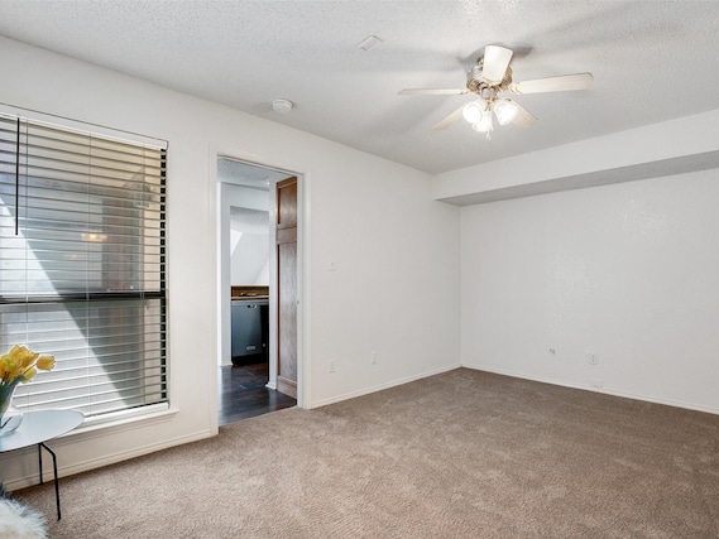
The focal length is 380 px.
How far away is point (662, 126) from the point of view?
3.21m

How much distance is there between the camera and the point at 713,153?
3057 mm

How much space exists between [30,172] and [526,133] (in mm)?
3708

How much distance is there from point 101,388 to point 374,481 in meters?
1.84

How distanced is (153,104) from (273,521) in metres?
2.72

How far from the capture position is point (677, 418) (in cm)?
330

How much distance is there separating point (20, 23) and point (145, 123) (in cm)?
75

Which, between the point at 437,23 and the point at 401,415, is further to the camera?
the point at 401,415

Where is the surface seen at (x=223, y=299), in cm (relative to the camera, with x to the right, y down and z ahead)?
(-194, 43, 549)

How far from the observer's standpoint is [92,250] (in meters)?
2.48

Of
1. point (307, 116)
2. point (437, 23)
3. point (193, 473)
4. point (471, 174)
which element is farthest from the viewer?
point (471, 174)

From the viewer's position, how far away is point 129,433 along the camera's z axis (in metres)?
2.55

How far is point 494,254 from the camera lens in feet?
16.3

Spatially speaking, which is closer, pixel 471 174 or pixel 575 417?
pixel 575 417

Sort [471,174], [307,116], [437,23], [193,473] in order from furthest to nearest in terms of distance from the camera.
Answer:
[471,174] → [307,116] → [193,473] → [437,23]

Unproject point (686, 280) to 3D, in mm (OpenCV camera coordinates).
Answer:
(3081, 106, 3601)

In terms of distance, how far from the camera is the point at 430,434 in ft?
9.74

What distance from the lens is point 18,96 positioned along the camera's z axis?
2.20 meters

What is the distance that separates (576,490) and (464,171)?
3402 mm

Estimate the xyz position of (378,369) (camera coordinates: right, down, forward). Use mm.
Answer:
(207, 1082, 4167)

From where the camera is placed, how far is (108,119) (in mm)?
2501

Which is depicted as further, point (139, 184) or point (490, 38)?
point (139, 184)

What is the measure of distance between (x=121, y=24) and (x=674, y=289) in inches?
189
